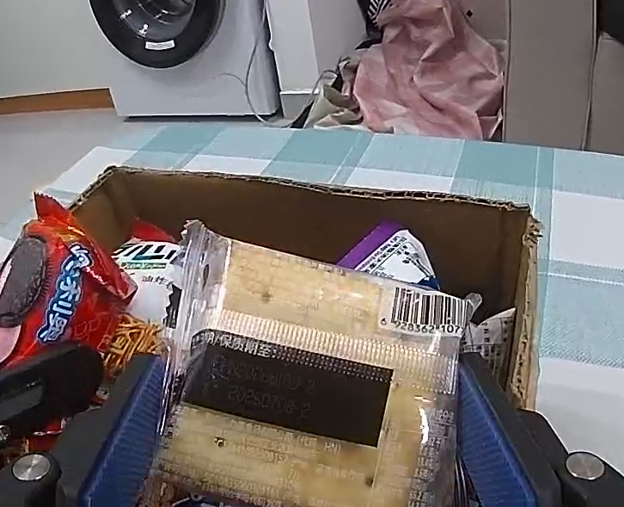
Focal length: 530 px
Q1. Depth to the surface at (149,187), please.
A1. 24.7 centimetres

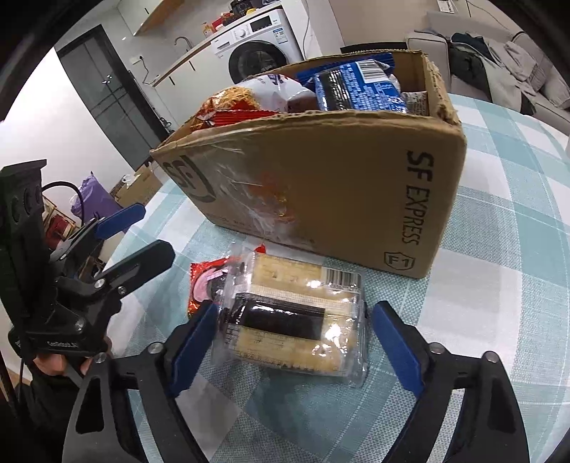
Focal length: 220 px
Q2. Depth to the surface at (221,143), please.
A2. 10.1 centimetres

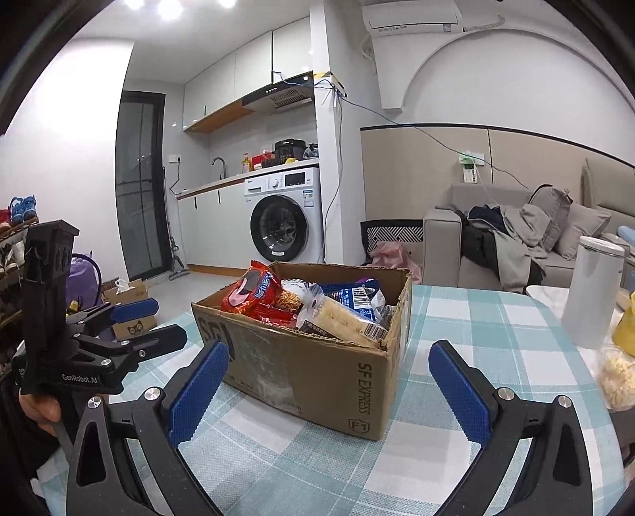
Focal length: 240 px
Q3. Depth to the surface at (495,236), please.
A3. 104.2 centimetres

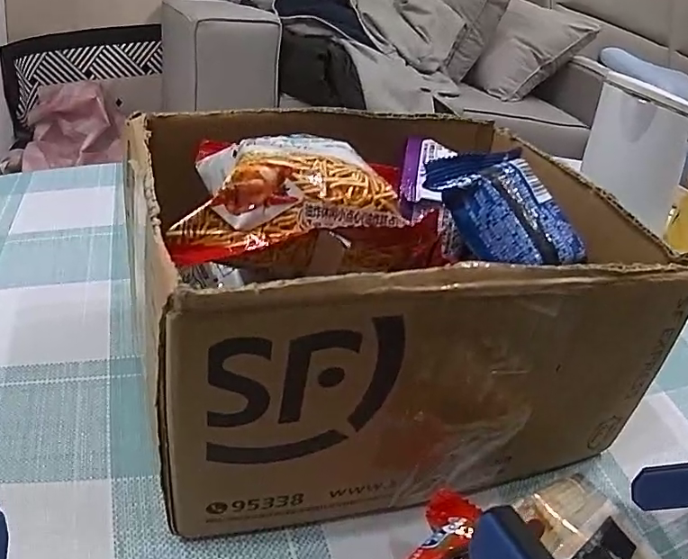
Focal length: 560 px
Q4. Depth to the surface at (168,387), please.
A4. 15.9 centimetres

